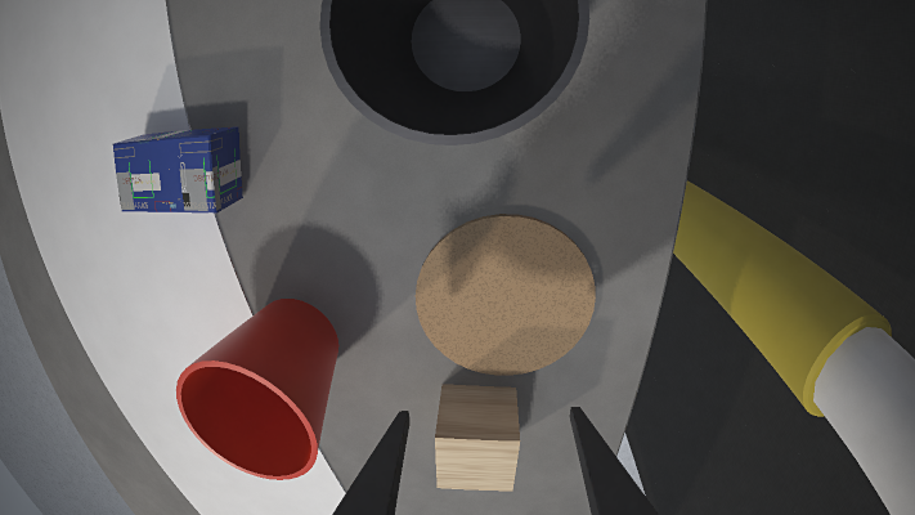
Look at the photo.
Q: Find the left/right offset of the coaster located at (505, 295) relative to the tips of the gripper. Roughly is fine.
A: 9 millimeters to the right
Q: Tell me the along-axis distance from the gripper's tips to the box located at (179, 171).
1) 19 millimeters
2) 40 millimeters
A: 2
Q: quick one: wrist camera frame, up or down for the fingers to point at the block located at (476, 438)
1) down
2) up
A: 1
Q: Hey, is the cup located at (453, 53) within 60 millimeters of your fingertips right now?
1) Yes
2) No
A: 2
